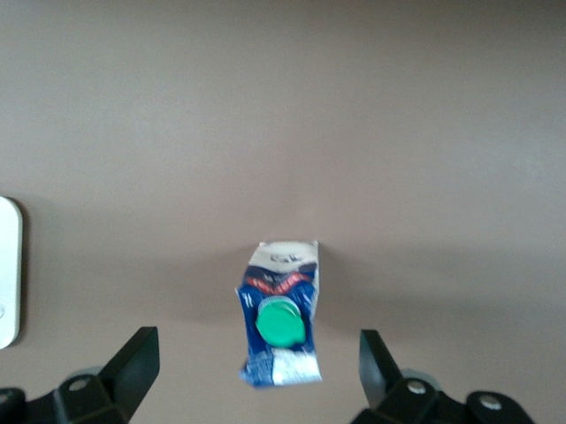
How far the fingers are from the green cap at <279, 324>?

8.4 centimetres from the fingertips.

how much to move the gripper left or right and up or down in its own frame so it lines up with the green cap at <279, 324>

Go 0.8 centimetres right and 2.9 centimetres down.

